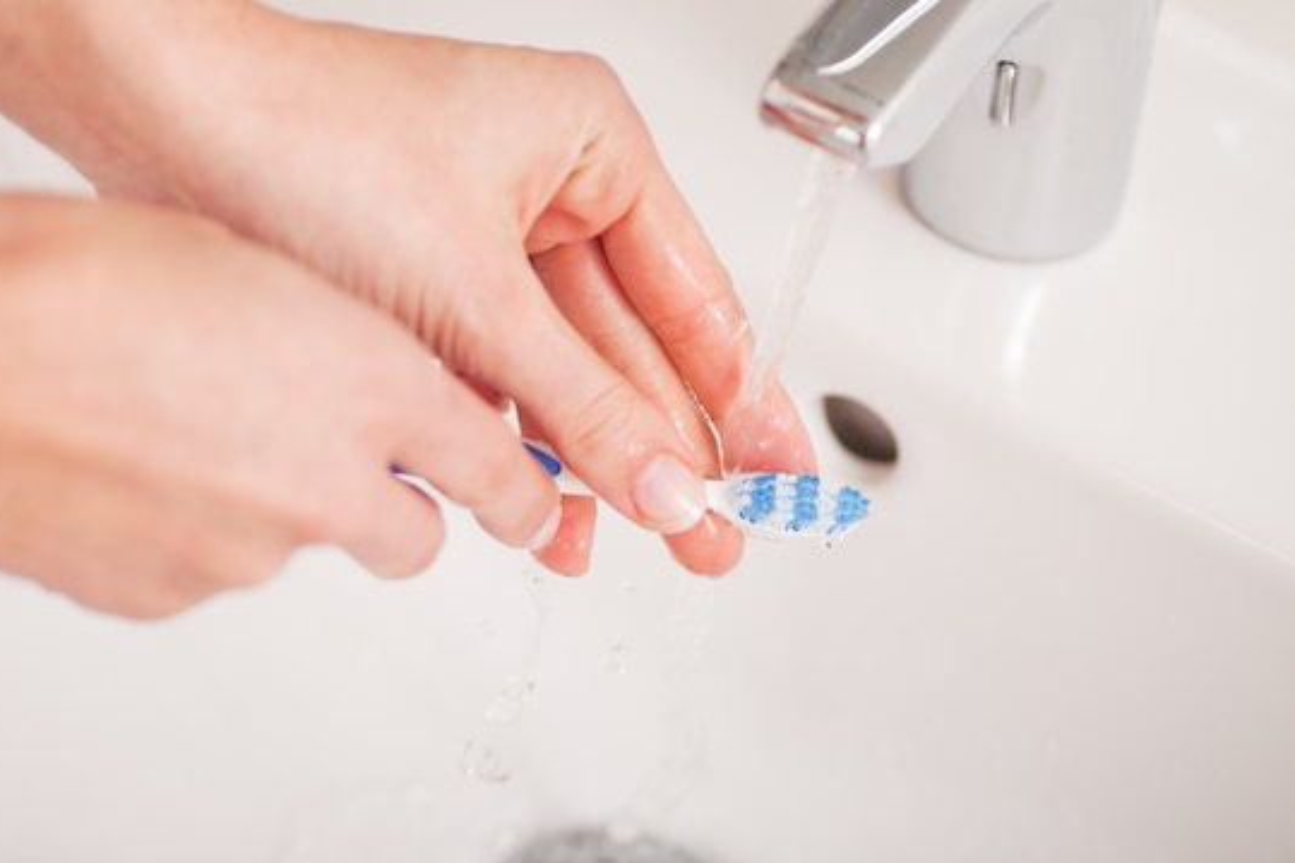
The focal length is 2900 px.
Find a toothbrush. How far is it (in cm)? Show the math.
Position in the image: (758, 501)
Edge pixels: (522, 443), (866, 518)
Apparent size = sqrt((866 - 522)**2 + (518 - 443)**2) = 352 px
True size ~ 7.2 cm
Depth = focal length * true size / apparent size = 2900 * 7.2 / 352 = 59.3 cm
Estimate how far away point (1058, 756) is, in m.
0.640
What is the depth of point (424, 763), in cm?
67.4
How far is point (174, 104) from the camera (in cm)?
56.8
